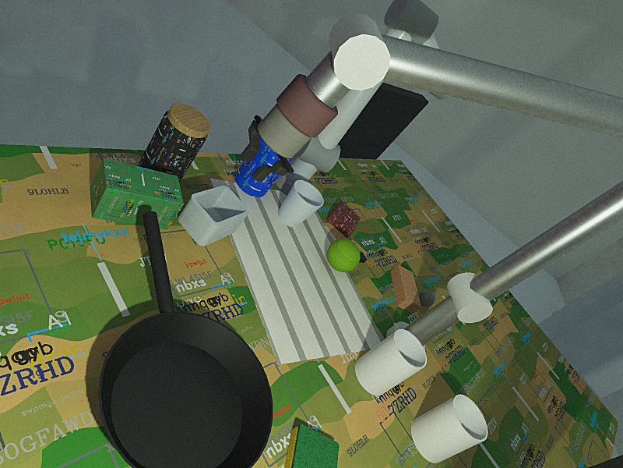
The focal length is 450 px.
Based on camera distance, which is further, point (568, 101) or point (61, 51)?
point (61, 51)

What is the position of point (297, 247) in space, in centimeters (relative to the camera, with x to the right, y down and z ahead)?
(-3.0, 3.0, 100.5)

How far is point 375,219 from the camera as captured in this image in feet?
4.351

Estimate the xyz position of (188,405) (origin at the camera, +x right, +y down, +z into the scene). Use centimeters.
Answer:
(-16.8, 23.5, 61.6)

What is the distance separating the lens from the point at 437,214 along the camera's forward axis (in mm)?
1654

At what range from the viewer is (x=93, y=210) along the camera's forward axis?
725 mm

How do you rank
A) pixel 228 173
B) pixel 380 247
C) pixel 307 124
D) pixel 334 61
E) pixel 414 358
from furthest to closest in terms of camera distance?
pixel 380 247, pixel 228 173, pixel 414 358, pixel 307 124, pixel 334 61

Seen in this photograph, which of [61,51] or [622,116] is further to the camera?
[61,51]

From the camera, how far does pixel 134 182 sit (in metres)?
0.731

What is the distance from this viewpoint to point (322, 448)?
675 mm

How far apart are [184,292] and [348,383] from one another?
1.120ft

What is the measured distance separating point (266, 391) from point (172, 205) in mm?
341

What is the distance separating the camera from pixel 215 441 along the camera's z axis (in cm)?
60.6

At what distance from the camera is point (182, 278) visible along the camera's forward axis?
29.81 inches

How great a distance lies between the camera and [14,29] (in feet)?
6.679

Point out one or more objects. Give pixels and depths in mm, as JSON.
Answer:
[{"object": "ball", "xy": [427, 298], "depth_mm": 1140}, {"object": "box", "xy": [134, 194], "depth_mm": 715}, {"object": "mug", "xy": [446, 430], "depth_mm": 789}, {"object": "jar", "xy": [176, 140], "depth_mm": 794}]

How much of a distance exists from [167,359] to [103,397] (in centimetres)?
12.2

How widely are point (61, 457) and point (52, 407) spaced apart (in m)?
0.057
